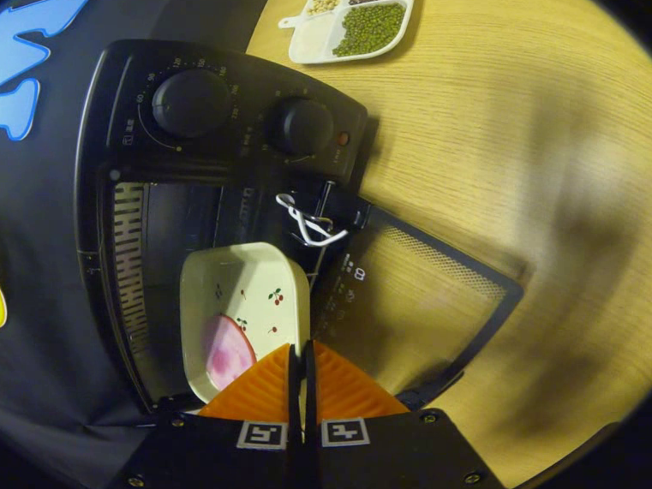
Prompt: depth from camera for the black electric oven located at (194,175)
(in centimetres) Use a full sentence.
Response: The black electric oven located at (194,175) has a depth from the camera of 13 cm.

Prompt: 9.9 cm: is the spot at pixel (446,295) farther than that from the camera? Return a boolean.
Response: true

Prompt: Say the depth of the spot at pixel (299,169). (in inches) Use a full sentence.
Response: In this image, the depth of the spot at pixel (299,169) is roughly 7 in.

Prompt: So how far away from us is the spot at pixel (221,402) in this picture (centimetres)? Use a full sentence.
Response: From the lens, the spot at pixel (221,402) is about 8 cm away.

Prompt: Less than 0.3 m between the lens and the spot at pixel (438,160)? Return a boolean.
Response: true

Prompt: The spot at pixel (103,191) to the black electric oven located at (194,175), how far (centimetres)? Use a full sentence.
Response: The Euclidean distance from the spot at pixel (103,191) to the black electric oven located at (194,175) measures 5 cm.

